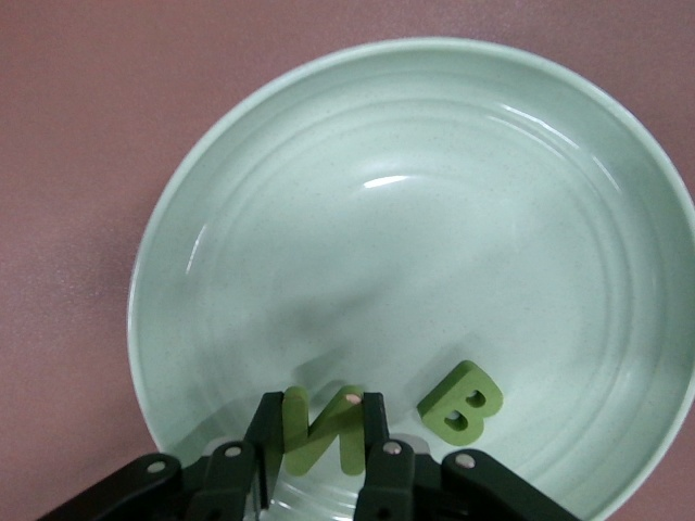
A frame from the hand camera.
- Quick one: depth of the surface at column 613, row 264 in centimeters? Just the number.
= 15.5
- Compute the depth of the surface at column 477, row 74 in camera coordinates. I need it in centimeters. Just the number.
= 13.2
- Tell me the distance from the viewpoint to the surface at column 122, row 153. I need it in centimeters. Just the number.
= 15.2
- what depth is the surface at column 440, row 201 at
I need it in centimeters. Just the number.
= 15.3
- From the camera, how far is the surface at column 409, row 344 in centimeters? Just the number.
= 16.5
- From the camera, how far is the surface at column 125, row 384 in centimeters? Just the number.
= 17.0
- How far off is the surface at column 218, row 331 from whoever took this picture in centimeters? Just the number.
= 16.0
